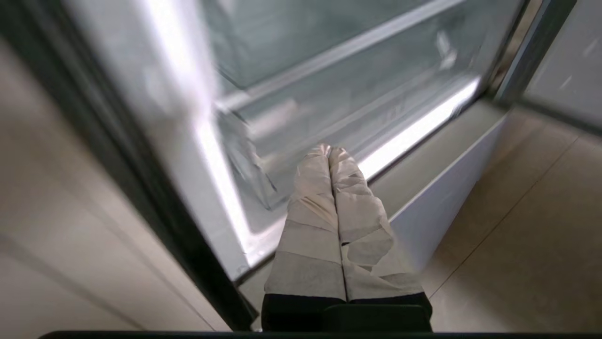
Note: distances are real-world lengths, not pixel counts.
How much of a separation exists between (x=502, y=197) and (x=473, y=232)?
0.847ft

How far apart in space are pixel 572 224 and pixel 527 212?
0.155 m

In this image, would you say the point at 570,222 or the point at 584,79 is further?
the point at 570,222

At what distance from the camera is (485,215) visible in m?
1.304

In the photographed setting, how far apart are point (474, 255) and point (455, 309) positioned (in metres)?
0.241

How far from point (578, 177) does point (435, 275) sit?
878 mm

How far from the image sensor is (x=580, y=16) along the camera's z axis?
405 mm

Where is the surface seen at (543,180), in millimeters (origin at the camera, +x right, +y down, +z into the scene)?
(1116, 36, 1400)

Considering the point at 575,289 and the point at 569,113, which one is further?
the point at 575,289

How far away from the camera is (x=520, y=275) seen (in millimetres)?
1122

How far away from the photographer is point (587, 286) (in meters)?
1.074

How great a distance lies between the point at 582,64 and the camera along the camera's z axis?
42.9 centimetres

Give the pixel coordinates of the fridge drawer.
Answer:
[358, 113]

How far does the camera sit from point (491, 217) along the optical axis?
1298 millimetres

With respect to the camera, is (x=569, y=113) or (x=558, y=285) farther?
(x=558, y=285)

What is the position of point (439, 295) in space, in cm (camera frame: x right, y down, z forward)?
(50.0, 44.6, 110.5)

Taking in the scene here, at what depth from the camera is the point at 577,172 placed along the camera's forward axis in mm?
1411

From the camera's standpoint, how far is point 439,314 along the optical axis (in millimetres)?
1058
